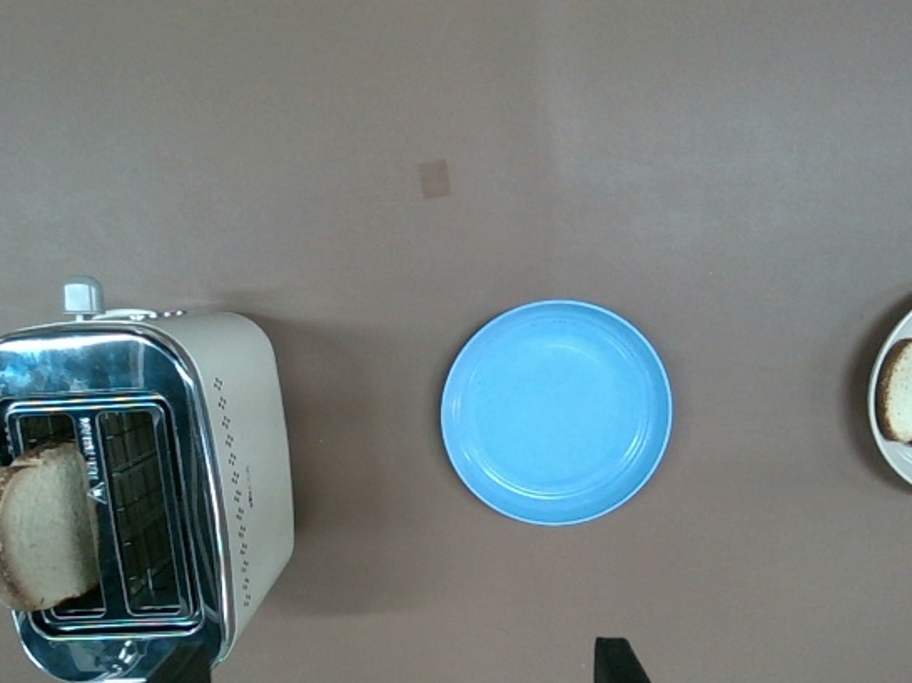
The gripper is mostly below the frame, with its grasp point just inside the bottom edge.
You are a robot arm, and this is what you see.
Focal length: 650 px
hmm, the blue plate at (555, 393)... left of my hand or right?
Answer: right
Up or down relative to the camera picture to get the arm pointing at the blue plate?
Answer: up
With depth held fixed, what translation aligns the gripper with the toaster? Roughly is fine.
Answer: left: 0.17m, up: 0.05m
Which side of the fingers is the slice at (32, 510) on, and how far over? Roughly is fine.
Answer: left: 0.24m
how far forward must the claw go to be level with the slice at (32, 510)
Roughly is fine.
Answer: ~0.23m
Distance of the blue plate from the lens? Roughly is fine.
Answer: ~0.57m
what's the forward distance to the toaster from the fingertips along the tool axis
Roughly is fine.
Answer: ~0.24m
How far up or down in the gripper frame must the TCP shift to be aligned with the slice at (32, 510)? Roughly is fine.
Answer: down: 0.02m
